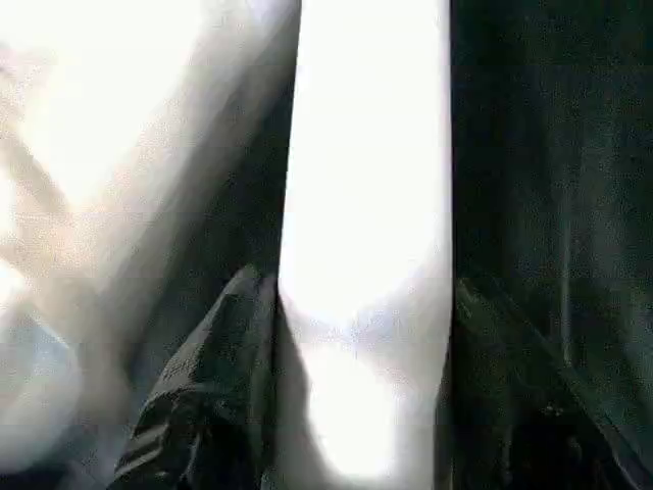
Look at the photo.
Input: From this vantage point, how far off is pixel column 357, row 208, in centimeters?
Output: 9.5 cm
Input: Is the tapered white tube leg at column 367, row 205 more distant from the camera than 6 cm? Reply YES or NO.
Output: YES
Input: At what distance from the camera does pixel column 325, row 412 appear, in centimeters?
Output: 8.3 cm
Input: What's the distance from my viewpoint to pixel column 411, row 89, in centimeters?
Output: 10.1 cm
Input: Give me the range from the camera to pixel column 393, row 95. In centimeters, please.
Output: 10.2 cm
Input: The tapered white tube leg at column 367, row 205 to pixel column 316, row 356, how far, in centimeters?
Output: 3.7 cm
